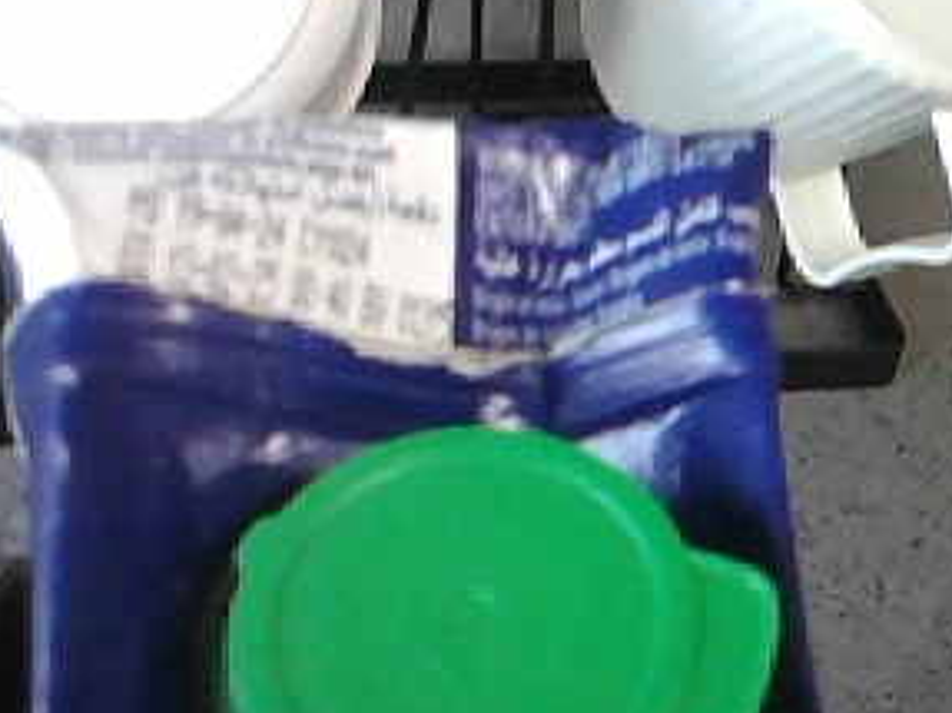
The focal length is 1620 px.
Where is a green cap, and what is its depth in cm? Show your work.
Position in the image: (489, 664)
Edges: (223, 671), (767, 671)
Span in the image = 767 − 223 = 544 px
Real span ≈ 3.5 cm
Depth = focal length × real span / span in the image = 1620 × 3.5 / 544 = 10.4 cm
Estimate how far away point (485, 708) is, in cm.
10.2
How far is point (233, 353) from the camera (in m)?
0.120
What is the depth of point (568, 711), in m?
0.102
